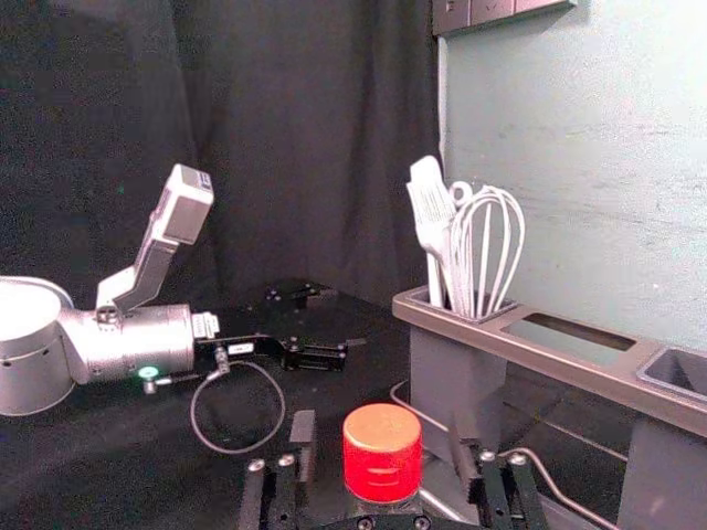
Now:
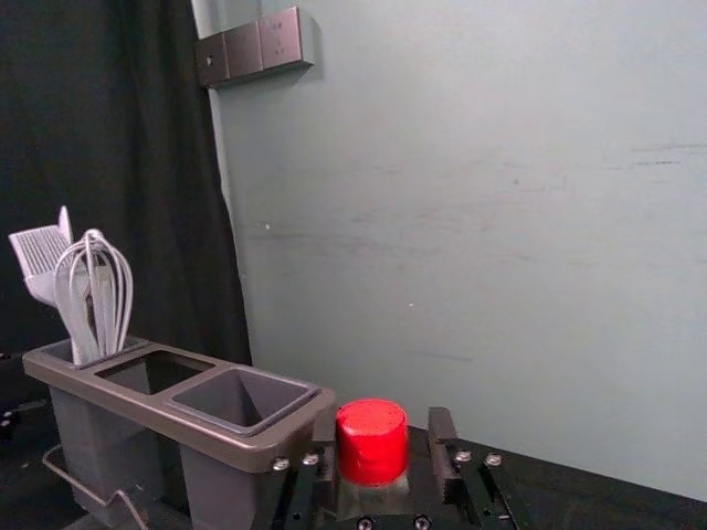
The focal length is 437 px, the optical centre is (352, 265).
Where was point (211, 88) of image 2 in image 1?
[442, 37]
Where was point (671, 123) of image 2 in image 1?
out of view
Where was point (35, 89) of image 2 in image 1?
[293, 40]
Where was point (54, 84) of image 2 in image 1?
[308, 34]
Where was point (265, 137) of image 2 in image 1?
[498, 89]
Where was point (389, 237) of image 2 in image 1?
[640, 208]
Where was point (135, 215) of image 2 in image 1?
[358, 165]
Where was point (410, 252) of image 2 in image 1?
[667, 227]
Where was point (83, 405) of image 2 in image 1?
[466, 355]
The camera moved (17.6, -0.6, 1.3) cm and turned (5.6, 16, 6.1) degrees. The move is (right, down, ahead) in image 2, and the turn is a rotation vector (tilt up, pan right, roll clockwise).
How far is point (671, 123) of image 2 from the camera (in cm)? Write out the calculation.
In image 1: out of view, so can't triangulate
Depth ≈ 54.0 cm
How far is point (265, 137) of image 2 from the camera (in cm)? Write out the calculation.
In image 1: (498, 89)
Lens distortion: small
With the camera's turn undone = (498, 89) rotated by (-5.6, -16, -6.1) degrees = (353, 137)
Disparity in x = 353 - 265 = 88 px
Pixels from centre = 353 - 352 = 1 px
Depth = (focal length × move right - pixels from centre × move ahead) / disparity = (437 × 17.6 - 1 × 1.3) / 88 = (7691.2 - 1.3) / 88 = 7689.9 / 88 = 87.4 cm
